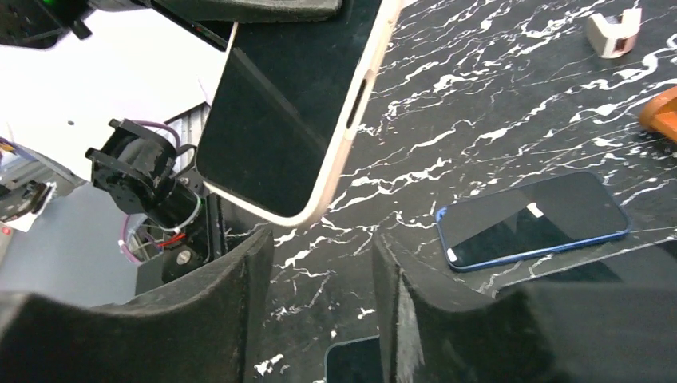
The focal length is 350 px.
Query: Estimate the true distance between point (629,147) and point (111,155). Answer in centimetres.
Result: 52.5 cm.
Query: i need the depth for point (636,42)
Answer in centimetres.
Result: 39.9 cm.
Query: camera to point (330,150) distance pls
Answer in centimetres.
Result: 12.6 cm.
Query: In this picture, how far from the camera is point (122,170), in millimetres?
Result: 367 mm.
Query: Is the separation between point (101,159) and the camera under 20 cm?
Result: No.
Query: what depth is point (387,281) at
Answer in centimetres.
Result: 10.1 cm.
